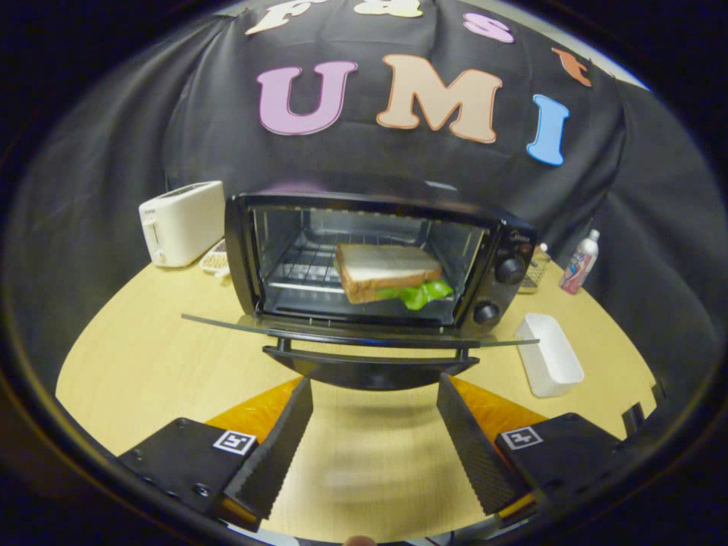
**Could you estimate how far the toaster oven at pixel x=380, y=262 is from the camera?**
around 27.3 centimeters

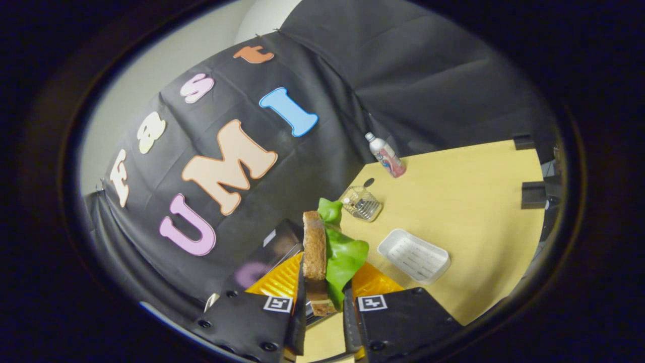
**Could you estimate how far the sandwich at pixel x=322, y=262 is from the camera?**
around 9.5 centimeters

